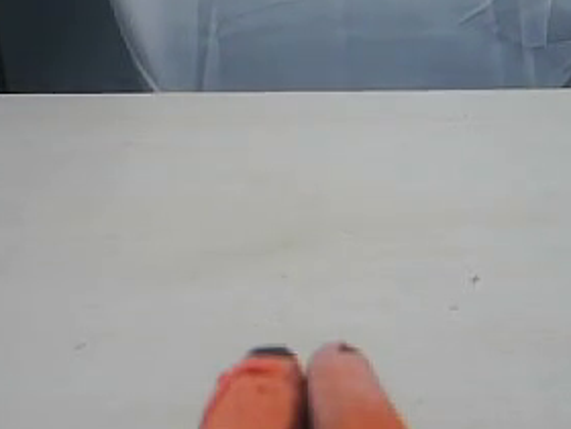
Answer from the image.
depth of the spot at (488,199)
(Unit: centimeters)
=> 56.0 centimeters
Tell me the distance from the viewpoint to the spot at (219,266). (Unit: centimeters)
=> 50.8 centimeters
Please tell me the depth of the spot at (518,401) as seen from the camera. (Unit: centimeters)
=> 41.7 centimeters
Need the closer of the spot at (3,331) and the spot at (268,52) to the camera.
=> the spot at (3,331)
